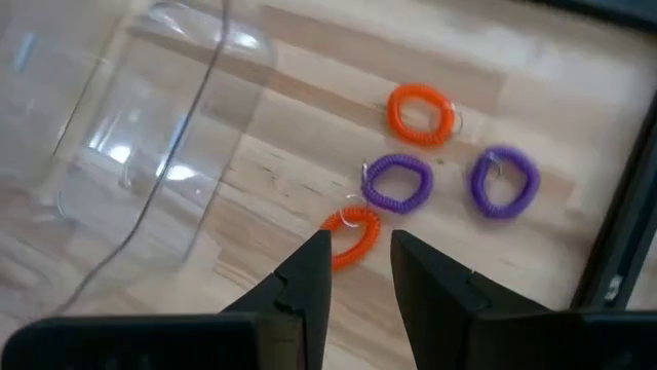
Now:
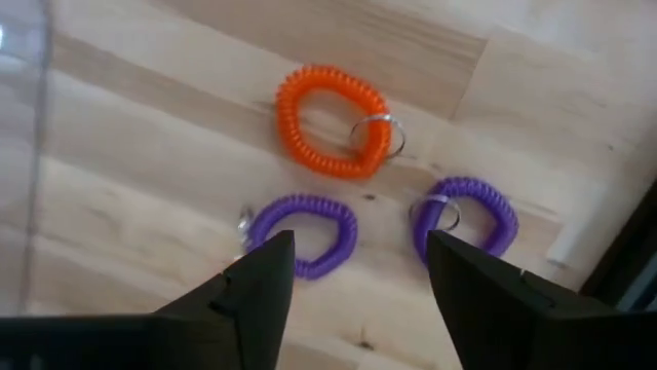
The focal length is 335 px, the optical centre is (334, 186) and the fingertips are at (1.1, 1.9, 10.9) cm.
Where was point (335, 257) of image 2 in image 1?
[418, 198]
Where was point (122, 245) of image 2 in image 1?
[276, 191]
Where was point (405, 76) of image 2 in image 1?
[462, 90]
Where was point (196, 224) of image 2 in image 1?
[328, 177]
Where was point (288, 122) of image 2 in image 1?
[394, 113]
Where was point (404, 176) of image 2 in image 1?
[463, 146]
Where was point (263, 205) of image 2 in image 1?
[373, 164]
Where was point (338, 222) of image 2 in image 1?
[421, 174]
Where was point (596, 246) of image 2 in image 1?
[603, 197]
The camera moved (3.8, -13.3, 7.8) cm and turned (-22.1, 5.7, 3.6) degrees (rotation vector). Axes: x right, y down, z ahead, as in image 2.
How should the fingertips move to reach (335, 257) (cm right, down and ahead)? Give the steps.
In image 1: (418, 198)
Lens distortion: small
With the camera's turn undone = (418, 198) rotated by (22.1, -5.7, -3.6) degrees = (384, 60)
Parallax in y = 60 − 257 = -197 px
Pixels from centre = 60 − 186 = -126 px
Depth = (focal length × move down − pixels from centre × move ahead) / parallax = (335 × (-13.3) − (-126) × 7.8) / (-197) = (-4455.5 − (-982.8)) / (-197) = -3472.7 / (-197) = 17.6 cm
Right of the camera = (x − centre x) × depth / focal length = (335 − 334) × 17.6 / 335 = 0.1 cm
Down from the camera = (y − centre y) × depth / focal length = (257 − 186) × 17.6 / 335 = 3.7 cm
Offset = (right, down, depth) − fingertips = (0.1, 3.7, 17.6) − (1.1, 1.9, 10.9) = (-1.0, 1.8, 6.7) cm
Between the fingers? no
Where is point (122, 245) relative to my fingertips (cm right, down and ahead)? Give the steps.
In image 1: (276, 191)
Lens distortion: small
With the camera's turn undone = (276, 191) rotated by (22.1, -5.7, -3.6) degrees = (231, 60)
Parallax in y = 60 − 245 = -185 px
Pixels from centre = 60 − 186 = -126 px
Depth = (focal length × move down − pixels from centre × move ahead) / parallax = (335 × (-13.3) − (-126) × 7.8) / (-185) = (-4455.5 − (-982.8)) / (-185) = -3472.7 / (-185) = 18.8 cm
Right of the camera ≈ -12.1 cm
Down from the camera ≈ 3.3 cm
Offset = (right, down, depth) − fingertips = (-12.1, 3.3, 18.8) − (1.1, 1.9, 10.9) = (-13.2, 1.4, 7.9) cm
Between the fingers? no
